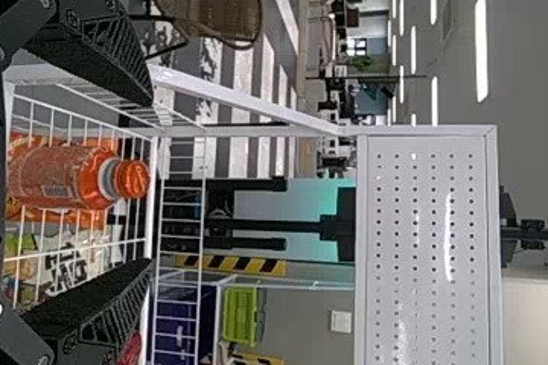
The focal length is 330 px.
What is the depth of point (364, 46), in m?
8.465
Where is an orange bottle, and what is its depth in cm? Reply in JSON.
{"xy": [64, 177], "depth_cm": 31.5}
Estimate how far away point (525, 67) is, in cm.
285.8
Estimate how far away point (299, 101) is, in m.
6.576
